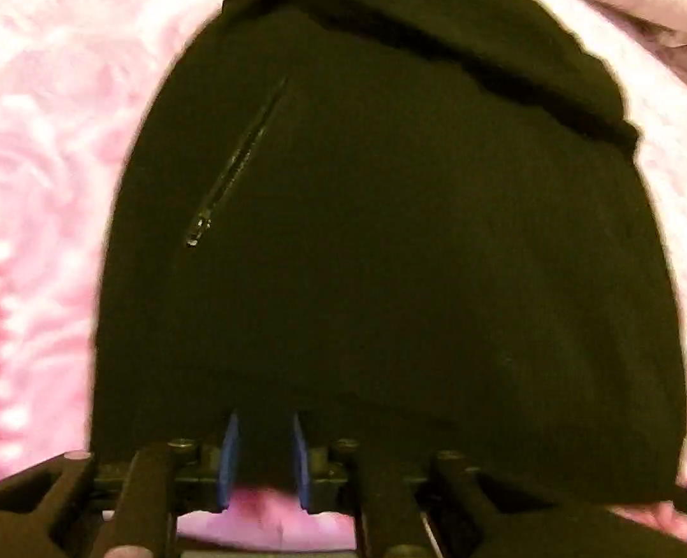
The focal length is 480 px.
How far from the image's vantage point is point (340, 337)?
0.795ft

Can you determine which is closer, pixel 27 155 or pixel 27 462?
pixel 27 462

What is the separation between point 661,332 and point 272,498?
35.3cm

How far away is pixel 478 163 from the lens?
1.135ft

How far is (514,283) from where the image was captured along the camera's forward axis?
0.989ft

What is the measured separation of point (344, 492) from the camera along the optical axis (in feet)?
0.31

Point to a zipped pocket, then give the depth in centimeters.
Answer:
(236, 162), 26.7 centimeters

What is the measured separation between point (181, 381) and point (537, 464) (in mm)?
215

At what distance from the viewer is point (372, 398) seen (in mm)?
236

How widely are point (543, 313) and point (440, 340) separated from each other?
0.09 meters

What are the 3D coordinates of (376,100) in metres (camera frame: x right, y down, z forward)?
(0.028, -0.131, 0.337)

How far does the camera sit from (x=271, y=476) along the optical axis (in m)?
0.21

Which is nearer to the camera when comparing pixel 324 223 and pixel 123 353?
pixel 123 353

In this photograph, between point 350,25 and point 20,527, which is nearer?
point 20,527

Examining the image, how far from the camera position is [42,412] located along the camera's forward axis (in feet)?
0.63

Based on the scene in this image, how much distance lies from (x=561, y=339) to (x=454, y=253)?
3.80 inches

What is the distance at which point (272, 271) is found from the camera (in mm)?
243

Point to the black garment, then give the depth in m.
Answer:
(379, 258), 0.271 m

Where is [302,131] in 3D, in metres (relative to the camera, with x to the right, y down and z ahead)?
(-0.024, -0.095, 0.296)
